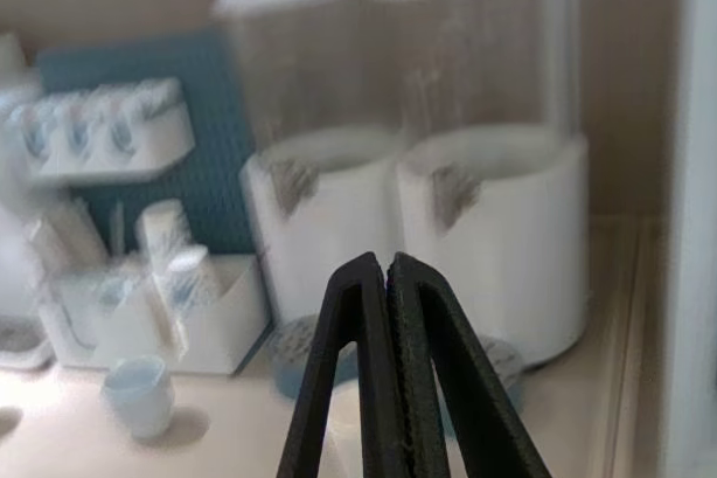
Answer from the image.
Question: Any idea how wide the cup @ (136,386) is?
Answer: That'd be about 2.9 in.

